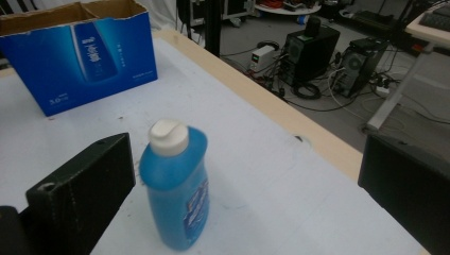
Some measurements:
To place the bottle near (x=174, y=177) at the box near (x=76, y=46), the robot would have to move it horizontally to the left in the image.
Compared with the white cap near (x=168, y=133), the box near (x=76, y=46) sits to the left in the photo.
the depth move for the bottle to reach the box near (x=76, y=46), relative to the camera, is farther
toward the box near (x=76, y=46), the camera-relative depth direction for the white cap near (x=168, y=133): farther
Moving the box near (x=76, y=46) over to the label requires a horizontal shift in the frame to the right.
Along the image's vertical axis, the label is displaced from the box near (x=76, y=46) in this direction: down.
